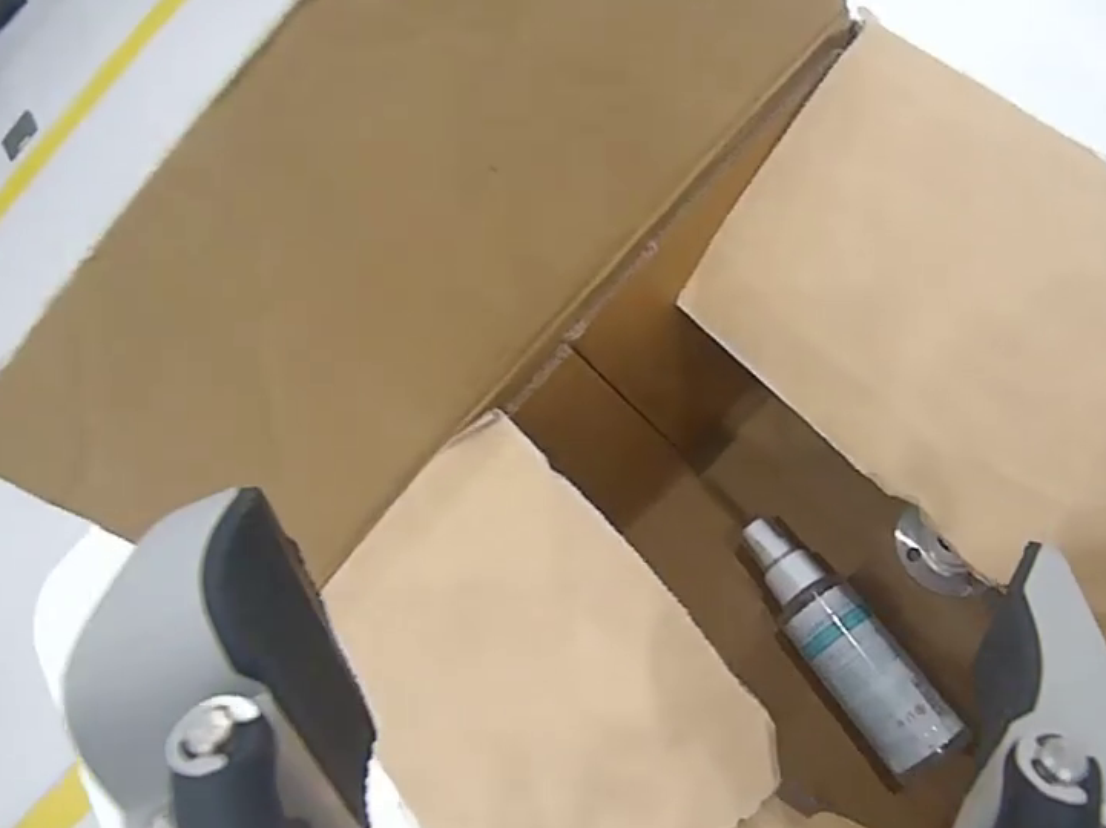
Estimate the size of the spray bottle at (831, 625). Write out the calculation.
Actual size: about 13.7 cm
Edges: (751, 521), (935, 760)
Size in the image = sqrt((935 - 751)^2 + (760 - 521)^2) = 302 px
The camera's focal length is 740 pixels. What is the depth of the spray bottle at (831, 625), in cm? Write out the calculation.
Distance = focal length * actual size / size in the image = 740 * 13.7 / 302 = 33.6 cm
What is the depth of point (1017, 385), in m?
0.227
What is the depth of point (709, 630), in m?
0.389
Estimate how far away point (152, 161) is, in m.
1.553
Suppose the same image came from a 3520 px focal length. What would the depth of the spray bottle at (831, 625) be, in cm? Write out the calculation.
Distance = focal length * actual size / size in the image = 3520 * 13.7 / 302 = 159.7 cm
